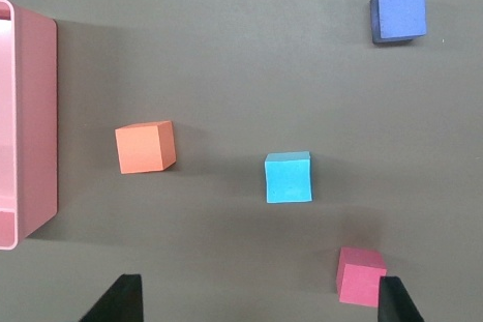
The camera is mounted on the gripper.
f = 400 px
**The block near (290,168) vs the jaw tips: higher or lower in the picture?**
Higher

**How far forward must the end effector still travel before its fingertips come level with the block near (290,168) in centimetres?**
37.1 cm

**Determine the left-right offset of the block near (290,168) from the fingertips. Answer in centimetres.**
Right 1.3 cm

